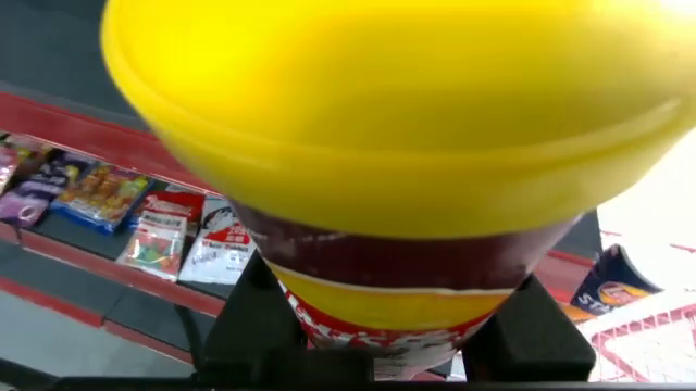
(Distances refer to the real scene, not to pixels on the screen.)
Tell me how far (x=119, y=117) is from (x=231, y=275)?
0.398 metres

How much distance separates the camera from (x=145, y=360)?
99.2cm

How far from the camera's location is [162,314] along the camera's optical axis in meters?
1.011

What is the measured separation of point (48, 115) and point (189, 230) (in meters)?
0.394

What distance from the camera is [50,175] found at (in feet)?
2.587

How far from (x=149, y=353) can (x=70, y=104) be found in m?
0.892

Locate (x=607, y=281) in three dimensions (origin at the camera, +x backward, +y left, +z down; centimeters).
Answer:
(-41.4, -29.7, 9.4)

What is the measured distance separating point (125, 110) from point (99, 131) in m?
0.029

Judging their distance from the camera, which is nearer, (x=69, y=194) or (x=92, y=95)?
(x=92, y=95)

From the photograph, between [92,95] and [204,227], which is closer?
[92,95]

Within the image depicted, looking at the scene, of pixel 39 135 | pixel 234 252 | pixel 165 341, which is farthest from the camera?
pixel 165 341

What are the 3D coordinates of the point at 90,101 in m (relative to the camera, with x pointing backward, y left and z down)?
(-0.333, 0.237, -0.091)

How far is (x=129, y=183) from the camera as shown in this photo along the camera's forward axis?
0.759 metres

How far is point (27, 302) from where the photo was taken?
3.522 ft

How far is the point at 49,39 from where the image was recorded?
403 mm

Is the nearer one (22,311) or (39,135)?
(39,135)

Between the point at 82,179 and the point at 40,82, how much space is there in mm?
487

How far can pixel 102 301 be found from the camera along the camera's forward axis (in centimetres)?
103.1

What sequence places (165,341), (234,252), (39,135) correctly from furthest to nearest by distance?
1. (165,341)
2. (234,252)
3. (39,135)

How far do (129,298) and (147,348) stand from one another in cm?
14.9

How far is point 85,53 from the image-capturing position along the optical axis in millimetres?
386

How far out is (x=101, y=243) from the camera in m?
0.702

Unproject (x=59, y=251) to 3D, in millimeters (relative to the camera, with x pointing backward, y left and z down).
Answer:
(-720, 573, 102)
